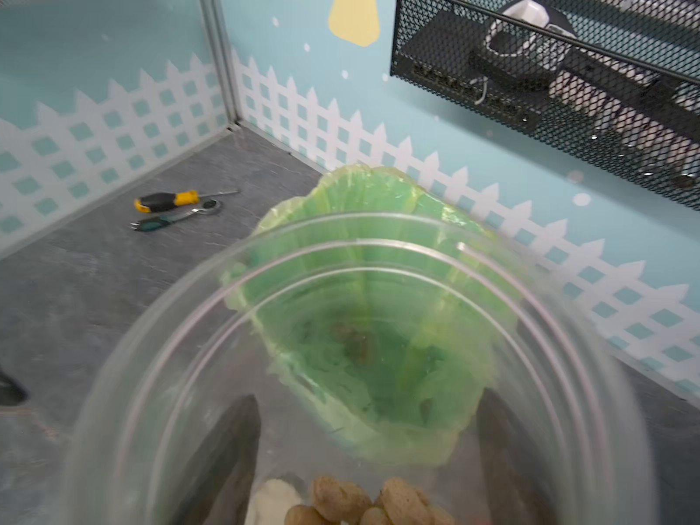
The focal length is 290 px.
estimated 3D distance, the spot at pixel (476, 215) to the spot at pixel (645, 123): 32.8 cm
camera proximity the spot at pixel (476, 215) vs the spot at pixel (645, 123): the spot at pixel (645, 123)
the spot at pixel (177, 257) depth estimate: 54.8 cm
the spot at pixel (185, 475) z distance from camera: 6.7 cm
closest between the spot at pixel (205, 435) and the spot at pixel (450, 104): the spot at pixel (205, 435)
d(the spot at pixel (365, 96), the spot at pixel (205, 435)): 56.3 cm
